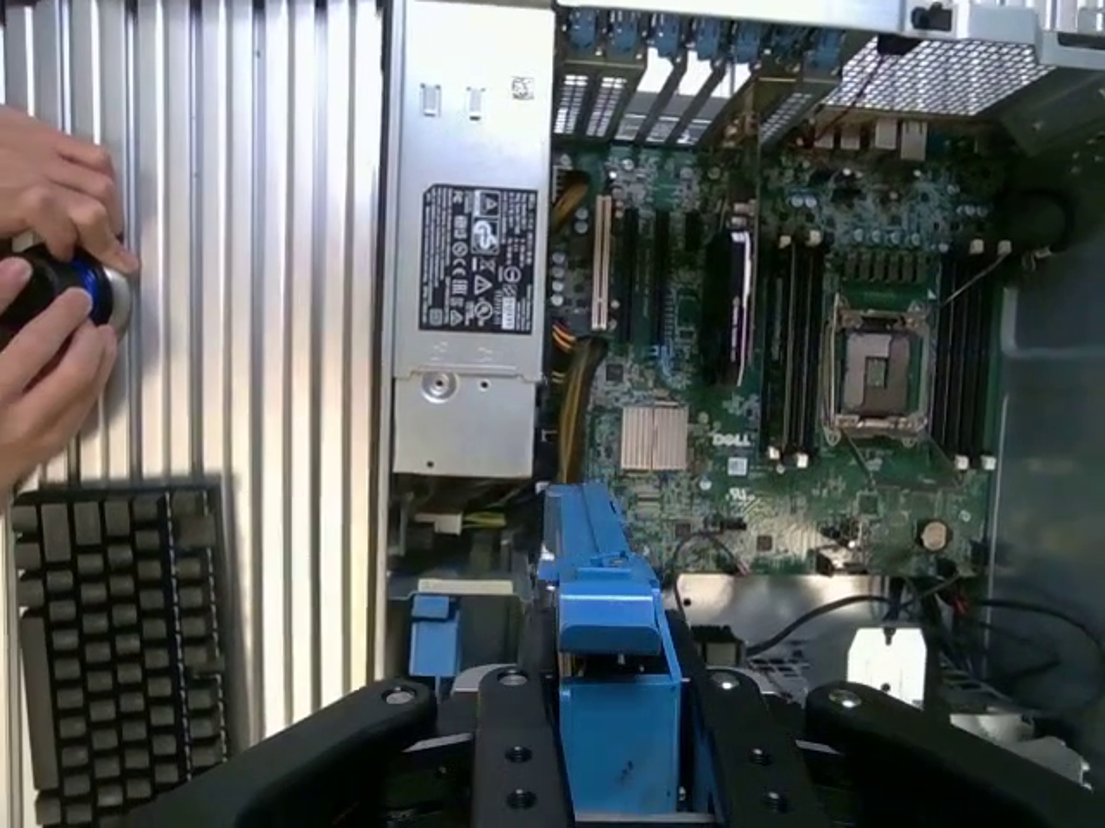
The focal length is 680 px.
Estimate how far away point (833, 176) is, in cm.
46.1
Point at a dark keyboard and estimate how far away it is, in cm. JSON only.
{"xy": [116, 564], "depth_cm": 43.1}
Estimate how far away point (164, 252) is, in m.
0.458
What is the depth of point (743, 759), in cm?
8.5
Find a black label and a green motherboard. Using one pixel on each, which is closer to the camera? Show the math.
Black label: at (477, 228), depth ≈ 30.2 cm
Green motherboard: at (888, 223), depth ≈ 46.8 cm
Compare the depths: 30.2 < 46.8
Closer to the camera: black label
